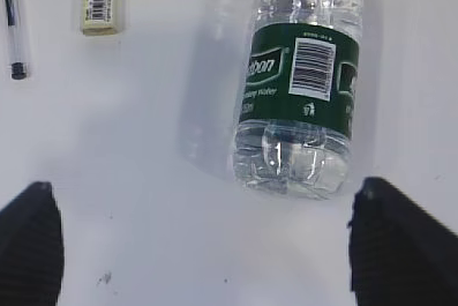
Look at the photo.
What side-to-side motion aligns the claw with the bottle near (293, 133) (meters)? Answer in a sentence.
The left/right gap between the gripper fingers and the bottle near (293, 133) measures 0.047 m right.
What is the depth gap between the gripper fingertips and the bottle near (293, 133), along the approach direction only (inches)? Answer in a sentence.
The gripper's remaining advance to be level with the bottle near (293, 133) is 5.6 in.
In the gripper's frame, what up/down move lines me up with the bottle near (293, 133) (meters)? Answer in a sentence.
For the arm to point straight at the bottle near (293, 133), its up/down shift in the tool frame is 0.067 m down.
